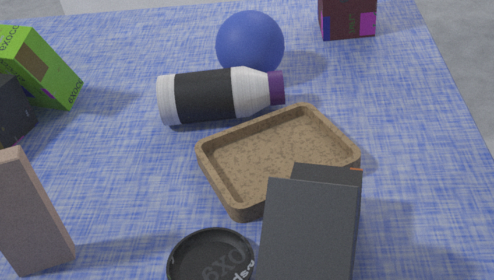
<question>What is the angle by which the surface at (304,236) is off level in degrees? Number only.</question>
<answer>38</answer>
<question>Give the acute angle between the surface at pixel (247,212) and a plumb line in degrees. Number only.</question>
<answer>0</answer>
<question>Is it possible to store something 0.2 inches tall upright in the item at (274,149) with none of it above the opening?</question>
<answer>Yep</answer>
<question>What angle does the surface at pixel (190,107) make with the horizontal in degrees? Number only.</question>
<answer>77</answer>
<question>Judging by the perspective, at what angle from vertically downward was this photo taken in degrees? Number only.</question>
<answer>51</answer>
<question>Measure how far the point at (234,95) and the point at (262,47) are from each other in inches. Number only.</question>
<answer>2.3</answer>
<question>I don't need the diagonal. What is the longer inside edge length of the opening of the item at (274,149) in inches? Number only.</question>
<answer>3.8</answer>
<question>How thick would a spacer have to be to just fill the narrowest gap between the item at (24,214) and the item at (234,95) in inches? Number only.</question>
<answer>4.9</answer>
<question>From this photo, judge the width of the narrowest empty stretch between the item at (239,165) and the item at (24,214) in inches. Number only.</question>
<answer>4.1</answer>
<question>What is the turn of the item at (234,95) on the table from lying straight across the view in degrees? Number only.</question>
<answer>2</answer>
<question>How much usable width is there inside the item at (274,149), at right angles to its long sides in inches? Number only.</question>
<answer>3.0</answer>
